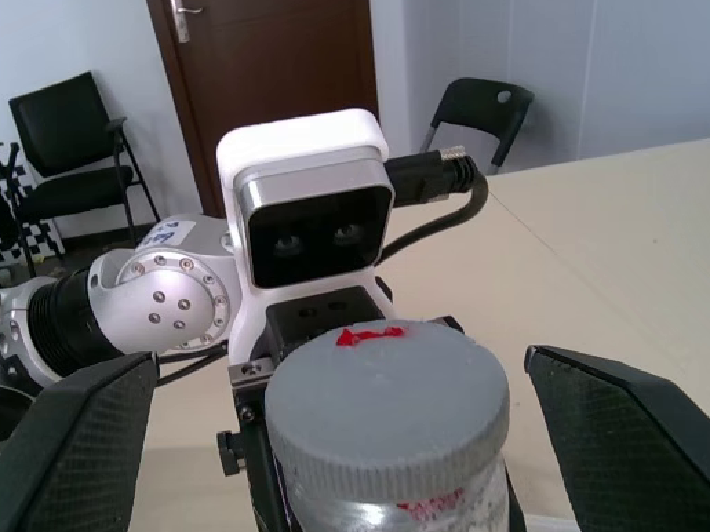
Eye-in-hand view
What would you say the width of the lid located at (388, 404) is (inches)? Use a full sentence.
The lid located at (388, 404) has a width of 1.7 in.
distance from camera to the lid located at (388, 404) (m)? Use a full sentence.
The range from the camera to the lid located at (388, 404) is 0.094 m.
